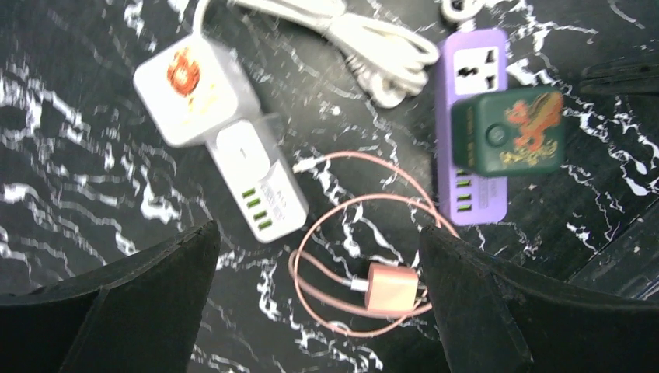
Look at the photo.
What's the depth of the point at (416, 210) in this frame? 32.0 cm
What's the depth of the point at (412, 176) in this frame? 31.4 cm
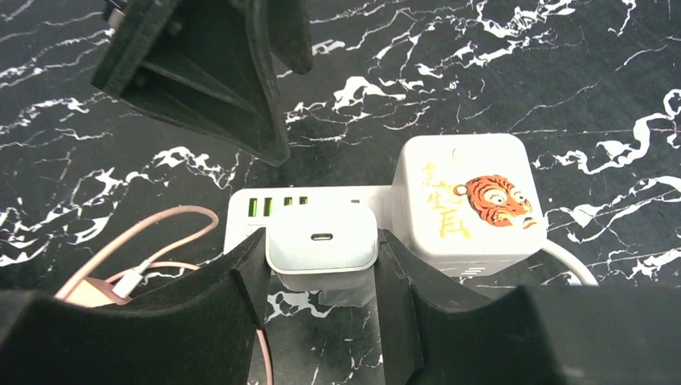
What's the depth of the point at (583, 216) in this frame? 23.5 cm
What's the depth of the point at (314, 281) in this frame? 13.5 cm
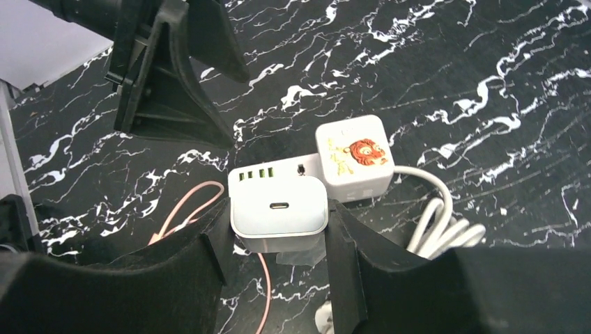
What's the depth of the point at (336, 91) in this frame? 37.0 cm
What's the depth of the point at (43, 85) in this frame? 48.2 cm
